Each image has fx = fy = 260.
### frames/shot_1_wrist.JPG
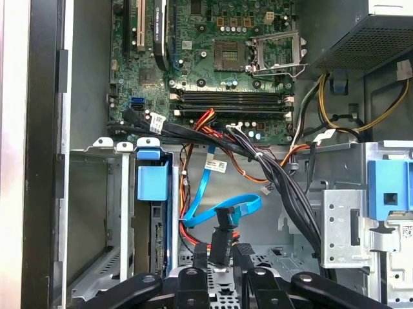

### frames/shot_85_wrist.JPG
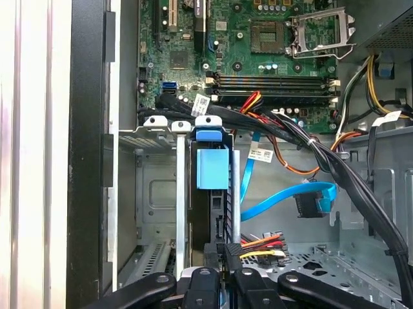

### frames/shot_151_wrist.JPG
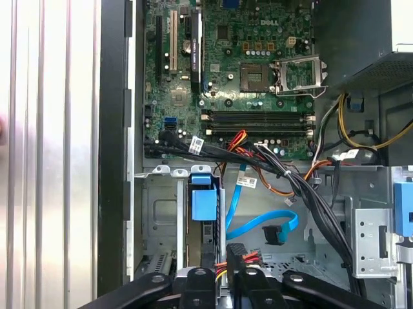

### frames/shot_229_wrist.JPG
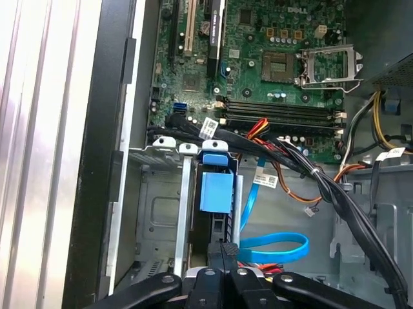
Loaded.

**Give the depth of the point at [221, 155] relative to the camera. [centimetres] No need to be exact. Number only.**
17

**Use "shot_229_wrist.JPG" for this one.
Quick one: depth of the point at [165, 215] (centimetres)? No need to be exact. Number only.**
32

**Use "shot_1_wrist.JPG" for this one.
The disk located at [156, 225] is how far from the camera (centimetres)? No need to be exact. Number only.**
20

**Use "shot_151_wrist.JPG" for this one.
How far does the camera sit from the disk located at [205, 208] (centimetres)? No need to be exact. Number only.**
22

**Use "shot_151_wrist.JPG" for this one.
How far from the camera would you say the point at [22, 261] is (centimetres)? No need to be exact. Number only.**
37

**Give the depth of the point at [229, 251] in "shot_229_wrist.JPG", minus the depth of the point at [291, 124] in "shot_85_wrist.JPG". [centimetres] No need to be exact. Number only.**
-11

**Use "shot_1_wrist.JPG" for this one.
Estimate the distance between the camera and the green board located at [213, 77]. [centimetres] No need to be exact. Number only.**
35

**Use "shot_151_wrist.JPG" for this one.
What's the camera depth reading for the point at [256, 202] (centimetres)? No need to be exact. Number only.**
39

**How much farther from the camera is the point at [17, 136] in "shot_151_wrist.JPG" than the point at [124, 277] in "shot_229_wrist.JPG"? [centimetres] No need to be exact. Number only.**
12

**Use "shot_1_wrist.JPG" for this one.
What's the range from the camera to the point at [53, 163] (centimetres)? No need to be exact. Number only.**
18

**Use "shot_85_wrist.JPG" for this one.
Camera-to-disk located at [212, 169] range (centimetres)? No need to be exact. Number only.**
17

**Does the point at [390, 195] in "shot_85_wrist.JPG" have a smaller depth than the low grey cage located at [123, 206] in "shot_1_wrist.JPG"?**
no

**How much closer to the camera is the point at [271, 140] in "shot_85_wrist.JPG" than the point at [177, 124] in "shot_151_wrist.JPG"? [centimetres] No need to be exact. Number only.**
9

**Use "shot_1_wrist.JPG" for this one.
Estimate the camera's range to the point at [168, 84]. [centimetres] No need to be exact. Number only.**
34

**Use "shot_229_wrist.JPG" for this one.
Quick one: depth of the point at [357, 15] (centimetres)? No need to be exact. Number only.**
33

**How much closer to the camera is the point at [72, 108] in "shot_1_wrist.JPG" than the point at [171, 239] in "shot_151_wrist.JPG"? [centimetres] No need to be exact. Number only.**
15

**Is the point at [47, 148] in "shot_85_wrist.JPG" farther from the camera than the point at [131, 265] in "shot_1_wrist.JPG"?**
yes

